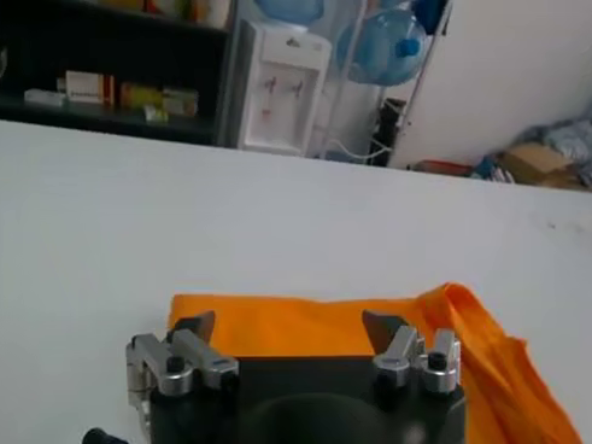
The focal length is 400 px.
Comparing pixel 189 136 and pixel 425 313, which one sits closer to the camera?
pixel 425 313

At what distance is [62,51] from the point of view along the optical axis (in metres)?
1.509

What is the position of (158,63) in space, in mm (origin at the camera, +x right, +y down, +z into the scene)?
(-570, -655, 1618)

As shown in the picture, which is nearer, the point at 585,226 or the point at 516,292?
the point at 516,292

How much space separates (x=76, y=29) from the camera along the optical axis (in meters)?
1.485

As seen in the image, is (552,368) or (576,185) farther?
(576,185)

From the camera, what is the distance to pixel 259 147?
5.178 feet

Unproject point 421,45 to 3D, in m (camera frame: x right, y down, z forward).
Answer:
(0.454, -0.642, 1.483)

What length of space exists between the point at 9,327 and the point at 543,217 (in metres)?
0.730

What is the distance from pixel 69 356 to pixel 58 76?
166.6 centimetres

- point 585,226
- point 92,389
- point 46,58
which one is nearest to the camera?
point 92,389

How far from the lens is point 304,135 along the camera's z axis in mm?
1618

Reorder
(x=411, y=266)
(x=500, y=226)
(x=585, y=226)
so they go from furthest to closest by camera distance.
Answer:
1. (x=585, y=226)
2. (x=500, y=226)
3. (x=411, y=266)

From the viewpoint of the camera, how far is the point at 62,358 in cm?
24.8

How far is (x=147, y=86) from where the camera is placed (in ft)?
5.356

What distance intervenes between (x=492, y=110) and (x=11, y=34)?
7.419ft

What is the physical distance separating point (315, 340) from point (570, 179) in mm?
2425

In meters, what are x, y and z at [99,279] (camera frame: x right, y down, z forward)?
(-0.162, 0.047, 0.316)

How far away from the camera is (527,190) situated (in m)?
0.770

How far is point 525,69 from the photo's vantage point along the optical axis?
6.930 feet

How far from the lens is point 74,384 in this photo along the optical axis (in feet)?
0.777

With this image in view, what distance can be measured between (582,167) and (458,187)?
2.014 m

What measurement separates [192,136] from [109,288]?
1353mm
